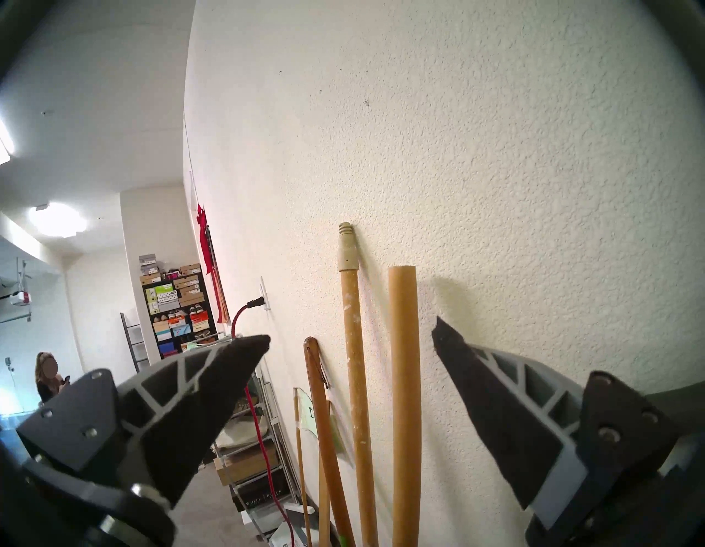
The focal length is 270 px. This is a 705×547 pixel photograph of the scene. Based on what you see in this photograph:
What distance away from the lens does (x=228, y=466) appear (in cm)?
112.3

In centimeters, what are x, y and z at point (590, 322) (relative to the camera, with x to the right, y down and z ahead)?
(18.0, 4.1, 17.1)

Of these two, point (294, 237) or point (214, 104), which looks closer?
point (294, 237)

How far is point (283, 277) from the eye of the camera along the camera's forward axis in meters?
0.70

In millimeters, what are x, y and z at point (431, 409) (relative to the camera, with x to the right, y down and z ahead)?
(108, 185, 335)

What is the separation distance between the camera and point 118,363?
4.26 m

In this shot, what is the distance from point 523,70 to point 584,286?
0.553 ft

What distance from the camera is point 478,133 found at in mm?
218

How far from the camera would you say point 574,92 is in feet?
0.48

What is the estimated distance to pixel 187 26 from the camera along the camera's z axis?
1.57 meters

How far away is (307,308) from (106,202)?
14.735 feet

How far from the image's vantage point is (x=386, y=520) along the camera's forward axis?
0.51 m

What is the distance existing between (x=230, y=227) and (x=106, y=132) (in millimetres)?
2470

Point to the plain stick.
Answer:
(404, 381)

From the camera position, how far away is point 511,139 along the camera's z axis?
0.20m

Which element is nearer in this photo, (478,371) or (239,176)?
(478,371)

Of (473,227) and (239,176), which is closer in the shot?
(473,227)

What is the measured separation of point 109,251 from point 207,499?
200.91 inches
